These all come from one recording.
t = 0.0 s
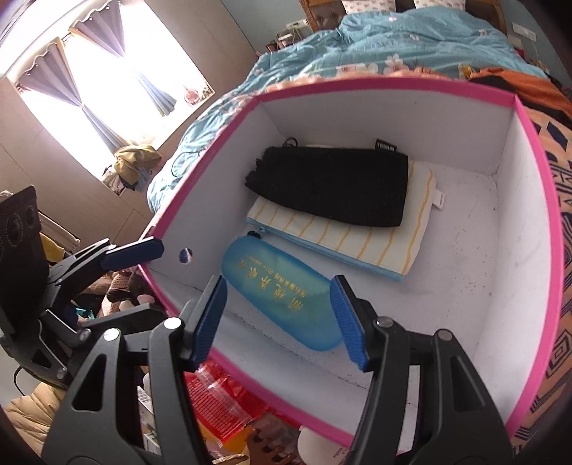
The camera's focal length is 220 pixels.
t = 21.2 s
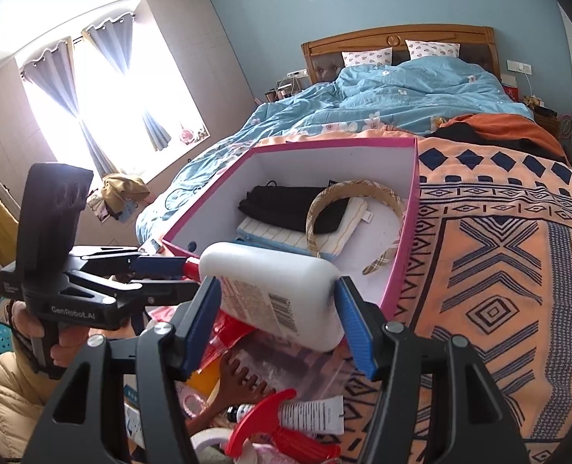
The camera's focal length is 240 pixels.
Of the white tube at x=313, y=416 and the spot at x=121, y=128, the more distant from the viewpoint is the spot at x=121, y=128.
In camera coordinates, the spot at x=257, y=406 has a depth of 15 centimetres.
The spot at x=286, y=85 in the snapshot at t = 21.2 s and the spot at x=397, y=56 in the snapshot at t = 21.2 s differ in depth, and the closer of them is the spot at x=397, y=56 in the snapshot at t = 21.2 s.
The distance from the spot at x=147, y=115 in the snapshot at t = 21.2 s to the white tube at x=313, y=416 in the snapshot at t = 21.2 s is 266 centimetres.
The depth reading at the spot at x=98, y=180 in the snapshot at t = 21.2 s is 176 centimetres.
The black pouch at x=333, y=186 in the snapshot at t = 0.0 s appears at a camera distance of 21 centimetres.
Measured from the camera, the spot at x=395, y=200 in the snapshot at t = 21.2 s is 31 centimetres away.
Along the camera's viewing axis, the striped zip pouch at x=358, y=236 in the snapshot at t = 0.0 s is 18 centimetres out.
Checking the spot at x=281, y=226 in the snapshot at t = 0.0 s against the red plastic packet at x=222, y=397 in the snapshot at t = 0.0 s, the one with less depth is the red plastic packet at x=222, y=397 in the snapshot at t = 0.0 s.
